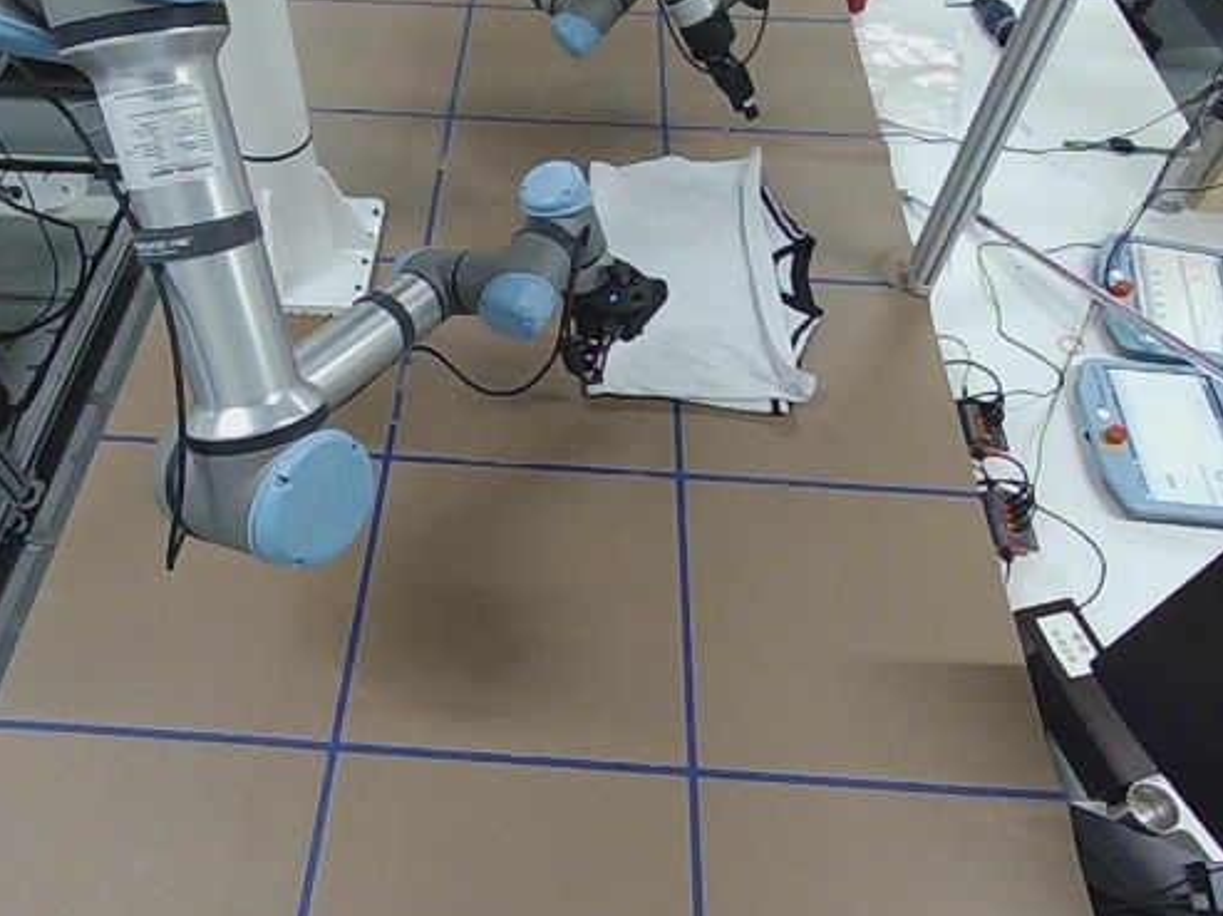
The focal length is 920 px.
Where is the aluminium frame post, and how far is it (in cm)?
(1035, 58), 111.7 cm
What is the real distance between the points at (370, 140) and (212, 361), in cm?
110.8
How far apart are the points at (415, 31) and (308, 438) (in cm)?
147.0
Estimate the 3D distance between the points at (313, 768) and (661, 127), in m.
1.295
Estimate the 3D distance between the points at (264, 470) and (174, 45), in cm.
29.7
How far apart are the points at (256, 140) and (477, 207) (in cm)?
42.8
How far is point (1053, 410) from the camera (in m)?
1.440
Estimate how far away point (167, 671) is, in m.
1.071
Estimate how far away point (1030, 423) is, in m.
1.420
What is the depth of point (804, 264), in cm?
146.9
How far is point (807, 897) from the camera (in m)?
0.933
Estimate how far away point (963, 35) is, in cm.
207.4
